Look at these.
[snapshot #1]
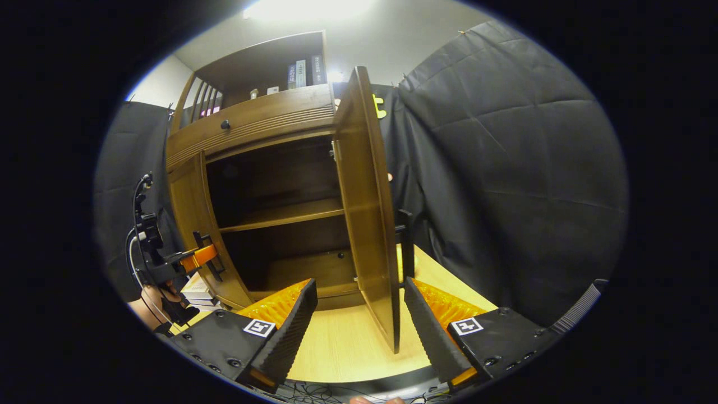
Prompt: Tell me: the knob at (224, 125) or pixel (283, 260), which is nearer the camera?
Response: knob at (224, 125)

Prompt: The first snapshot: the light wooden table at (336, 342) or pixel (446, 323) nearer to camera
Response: pixel (446, 323)

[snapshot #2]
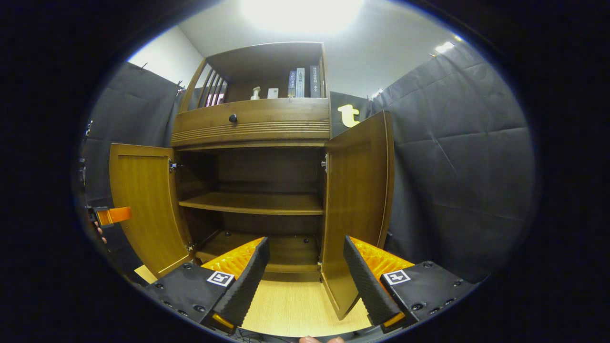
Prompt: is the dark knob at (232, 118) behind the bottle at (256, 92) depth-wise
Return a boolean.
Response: False

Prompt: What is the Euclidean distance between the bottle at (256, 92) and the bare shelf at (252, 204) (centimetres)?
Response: 57.6

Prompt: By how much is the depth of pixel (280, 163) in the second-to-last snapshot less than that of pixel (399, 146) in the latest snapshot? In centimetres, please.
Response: 22.6

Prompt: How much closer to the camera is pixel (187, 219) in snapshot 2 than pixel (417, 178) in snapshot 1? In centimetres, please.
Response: 70.4

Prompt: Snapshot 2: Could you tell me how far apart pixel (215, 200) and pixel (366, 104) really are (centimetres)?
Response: 159.7

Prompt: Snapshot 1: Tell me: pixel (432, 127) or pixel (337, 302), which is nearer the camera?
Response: pixel (337, 302)

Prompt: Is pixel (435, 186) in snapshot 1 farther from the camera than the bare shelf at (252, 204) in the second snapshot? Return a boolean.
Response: True

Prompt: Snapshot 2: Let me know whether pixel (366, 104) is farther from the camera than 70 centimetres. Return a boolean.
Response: True

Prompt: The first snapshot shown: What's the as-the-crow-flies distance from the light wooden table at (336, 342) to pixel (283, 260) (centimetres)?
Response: 52.6

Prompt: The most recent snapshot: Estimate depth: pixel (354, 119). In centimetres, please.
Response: 132.4

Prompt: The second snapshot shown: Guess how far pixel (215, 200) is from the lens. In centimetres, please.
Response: 51.5

